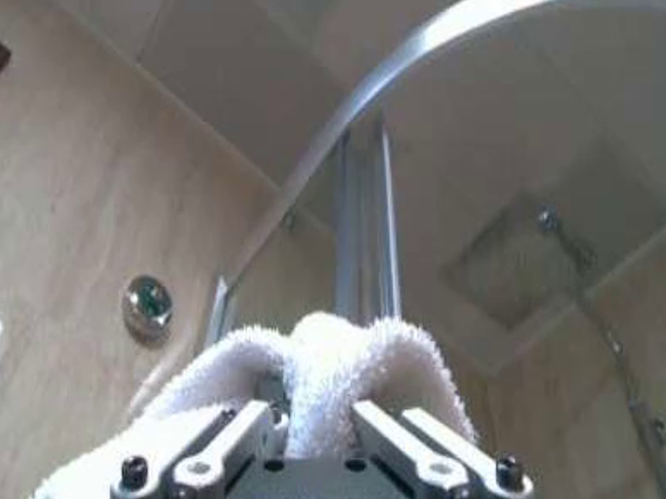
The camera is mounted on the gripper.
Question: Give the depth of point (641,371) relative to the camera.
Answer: Point (641,371) sits about 49 inches away.

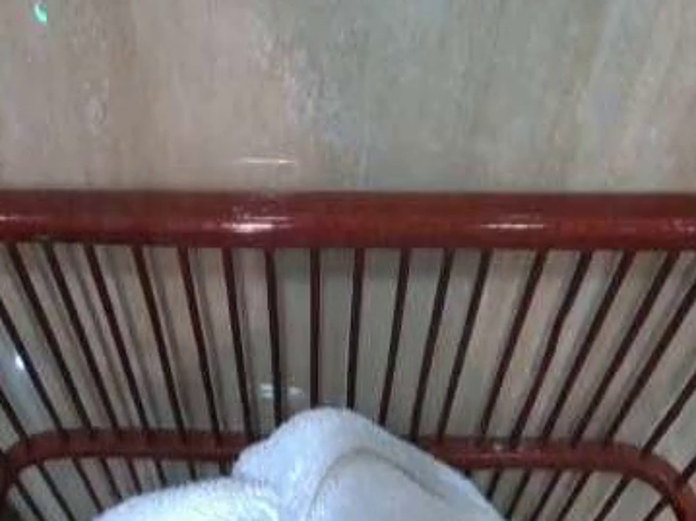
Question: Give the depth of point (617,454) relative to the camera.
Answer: Point (617,454) sits about 13 inches away.

